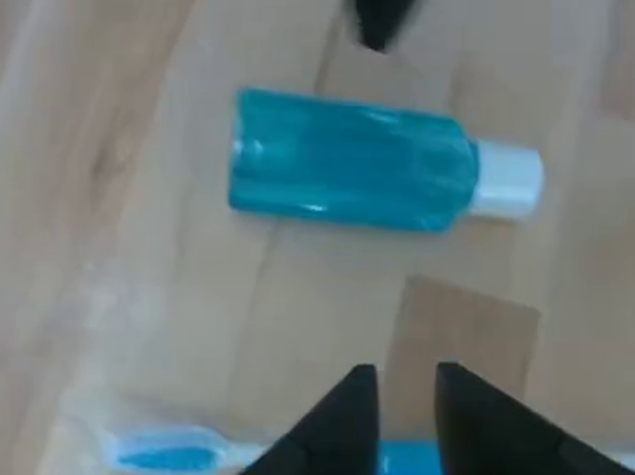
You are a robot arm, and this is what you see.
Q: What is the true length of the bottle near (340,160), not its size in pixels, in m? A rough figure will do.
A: 0.09 m
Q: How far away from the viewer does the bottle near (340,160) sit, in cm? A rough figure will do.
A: 16 cm
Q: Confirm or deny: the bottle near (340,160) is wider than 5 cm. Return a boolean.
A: False
